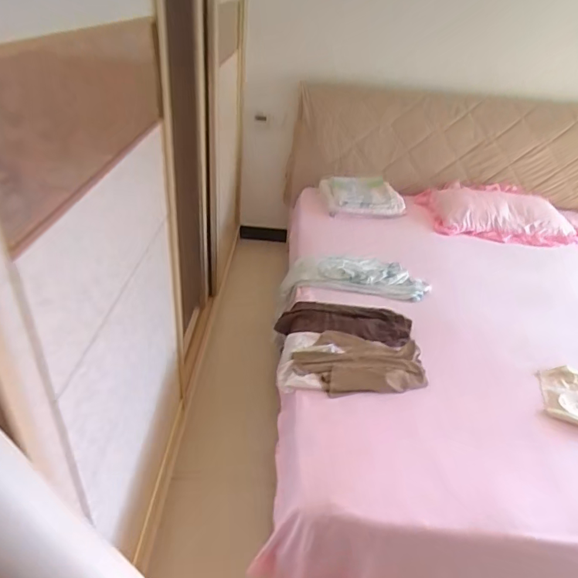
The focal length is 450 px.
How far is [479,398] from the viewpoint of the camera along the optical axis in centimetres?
131.5

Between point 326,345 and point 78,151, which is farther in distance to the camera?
point 326,345

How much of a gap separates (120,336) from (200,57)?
628 millimetres

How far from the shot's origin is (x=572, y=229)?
2.327m

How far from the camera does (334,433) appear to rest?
46.71 inches

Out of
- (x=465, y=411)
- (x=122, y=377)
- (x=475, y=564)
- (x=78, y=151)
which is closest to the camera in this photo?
(x=78, y=151)

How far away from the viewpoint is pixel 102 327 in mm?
807

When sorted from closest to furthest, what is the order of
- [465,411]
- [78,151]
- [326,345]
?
[78,151]
[465,411]
[326,345]

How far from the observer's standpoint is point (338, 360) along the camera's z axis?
137.2 centimetres

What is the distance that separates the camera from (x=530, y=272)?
6.438 feet

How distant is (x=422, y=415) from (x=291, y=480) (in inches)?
15.73

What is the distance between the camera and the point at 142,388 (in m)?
1.078

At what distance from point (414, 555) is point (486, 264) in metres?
1.322

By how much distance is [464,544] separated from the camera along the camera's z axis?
3.348 feet

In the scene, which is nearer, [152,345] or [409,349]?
[152,345]

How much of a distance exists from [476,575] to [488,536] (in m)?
0.182

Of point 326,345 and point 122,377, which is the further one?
point 326,345

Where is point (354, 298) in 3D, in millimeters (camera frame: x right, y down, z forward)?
(248, 35, 1717)

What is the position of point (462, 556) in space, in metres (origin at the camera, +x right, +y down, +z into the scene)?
(0.404, 0.623, 1.054)

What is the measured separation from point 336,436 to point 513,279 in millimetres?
1172

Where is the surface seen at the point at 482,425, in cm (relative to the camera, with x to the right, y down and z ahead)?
(52.7, 37.2, 123.4)

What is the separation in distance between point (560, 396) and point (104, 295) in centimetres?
129.6

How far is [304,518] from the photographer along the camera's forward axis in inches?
40.29
